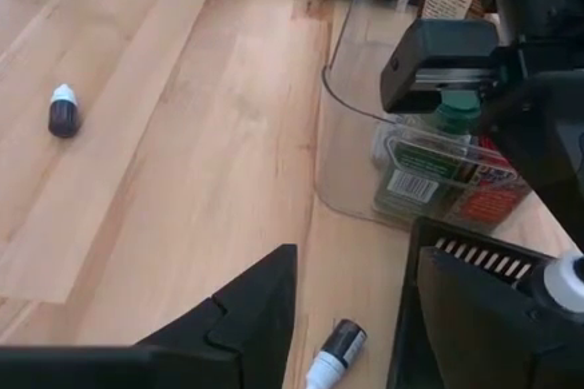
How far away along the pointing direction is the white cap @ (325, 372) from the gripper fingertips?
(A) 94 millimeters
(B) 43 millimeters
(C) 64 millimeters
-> A
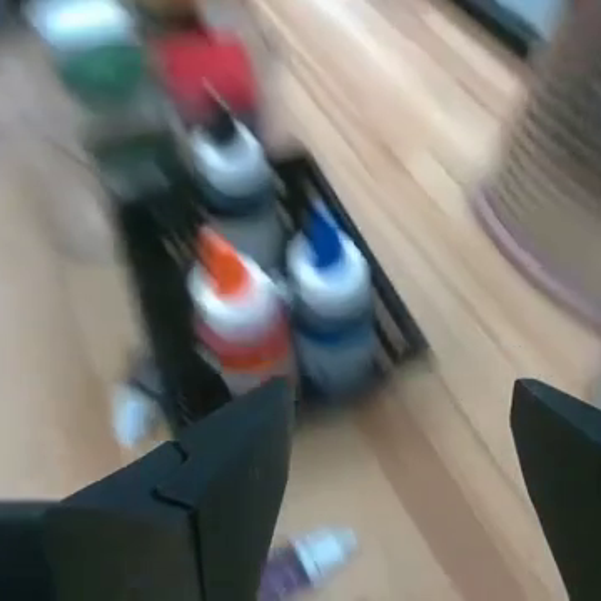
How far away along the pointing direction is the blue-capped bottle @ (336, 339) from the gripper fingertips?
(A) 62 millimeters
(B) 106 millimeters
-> B
